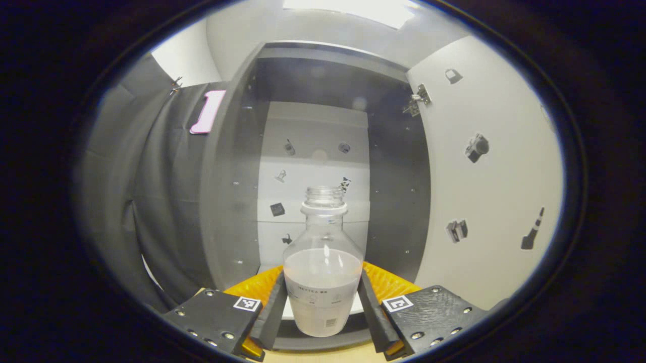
the open cabinet near (312, 151) depth estimate = 54 cm
the open cabinet near (312, 151)–the bottle near (323, 282) distance = 49 cm
sensor-to-pixel (263, 113) distance = 44 cm
pixel (435, 280) distance from viewpoint = 20 cm
depth excess of pixel (236, 139) over the bottle near (323, 282) = 16 cm
pixel (328, 206) z-depth = 11 cm
shallower of pixel (352, 259) and pixel (406, 189) = Pixel (352, 259)
